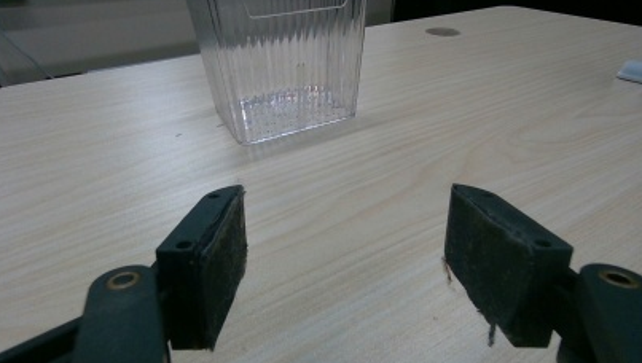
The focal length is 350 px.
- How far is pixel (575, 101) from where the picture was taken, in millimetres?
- Roughly 301 millimetres.
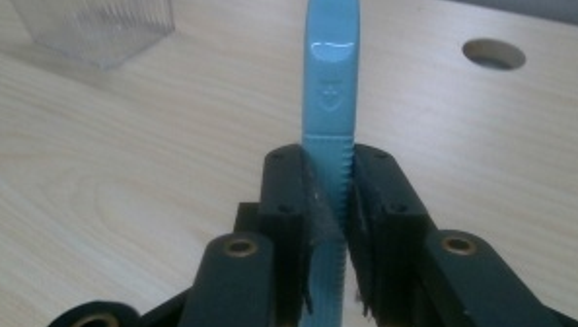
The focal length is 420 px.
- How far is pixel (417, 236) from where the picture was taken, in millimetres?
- Roughly 72 millimetres.
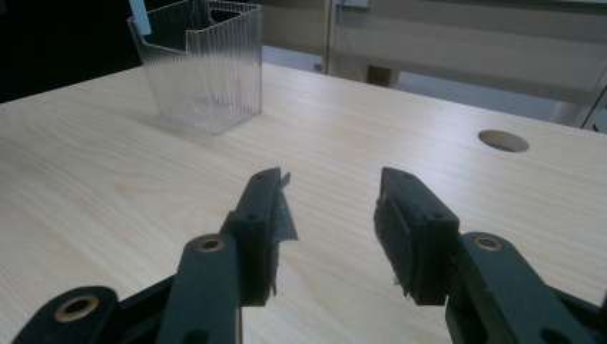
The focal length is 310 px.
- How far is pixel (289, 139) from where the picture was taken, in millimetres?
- Roughly 329 millimetres.
